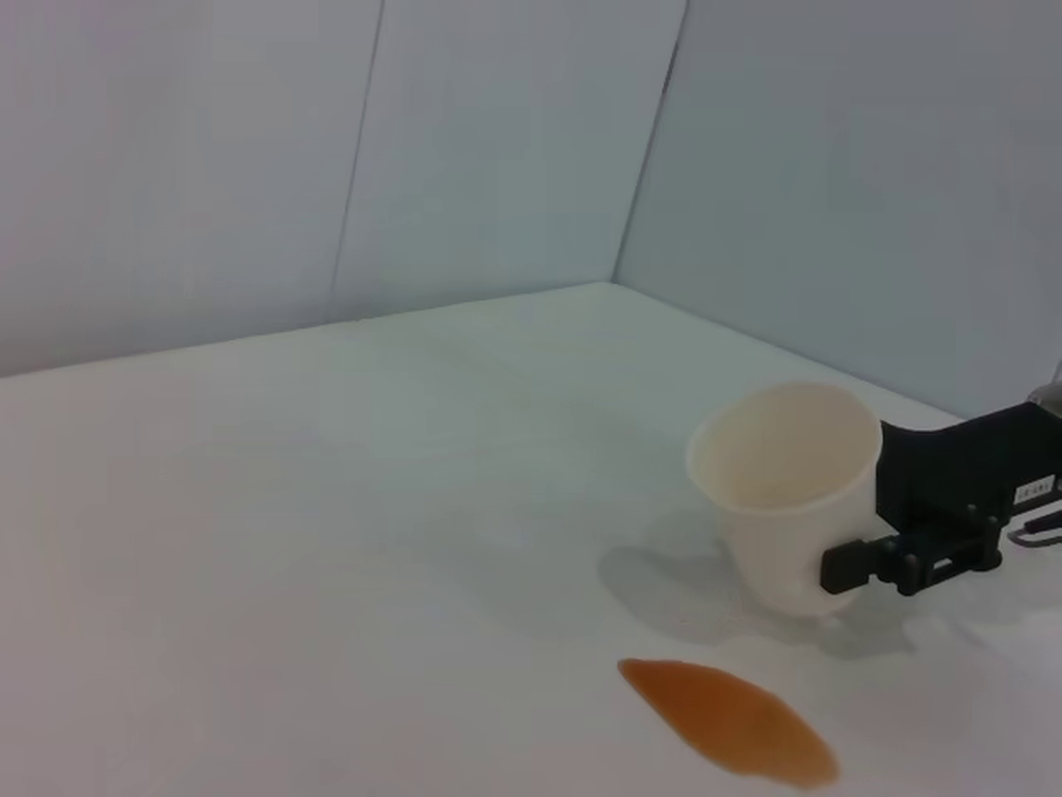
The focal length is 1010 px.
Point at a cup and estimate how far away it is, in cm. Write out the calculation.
Location: (784, 464)
Edge pixels: (724, 538), (876, 459)
Apparent size = sqrt((876 - 724)**2 + (538 - 459)**2) = 171 px
Real size ~ 7.2 cm
Distance = focal length * real size / apparent size = 1010 * 7.2 / 171 = 42.5 cm
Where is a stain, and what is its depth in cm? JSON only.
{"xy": [732, 721], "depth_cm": 36.7}
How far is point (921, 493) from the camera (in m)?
0.41
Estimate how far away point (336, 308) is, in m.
0.65
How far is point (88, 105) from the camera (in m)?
0.46
